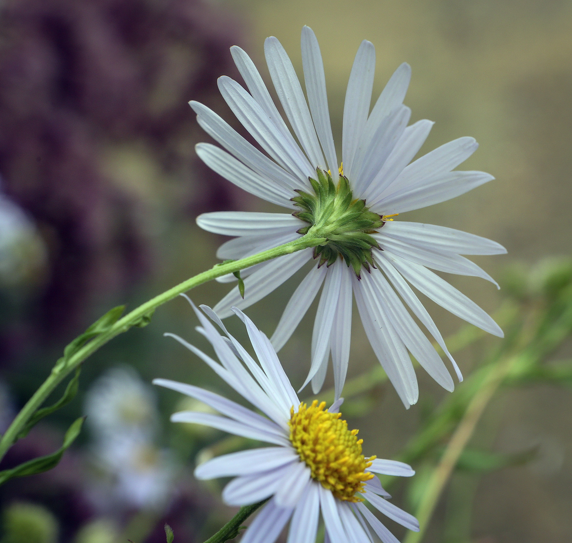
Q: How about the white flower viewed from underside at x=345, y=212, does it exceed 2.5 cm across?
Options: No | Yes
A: Yes
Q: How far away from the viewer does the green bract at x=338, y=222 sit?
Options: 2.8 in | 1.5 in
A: 2.8 in
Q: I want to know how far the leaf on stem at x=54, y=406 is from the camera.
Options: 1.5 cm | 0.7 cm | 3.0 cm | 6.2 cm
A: 6.2 cm
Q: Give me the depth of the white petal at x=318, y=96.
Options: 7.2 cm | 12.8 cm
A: 7.2 cm
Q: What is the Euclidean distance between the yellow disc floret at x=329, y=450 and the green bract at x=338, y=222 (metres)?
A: 0.021 m.
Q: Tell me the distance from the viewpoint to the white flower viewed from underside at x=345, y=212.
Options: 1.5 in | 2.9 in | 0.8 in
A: 2.9 in
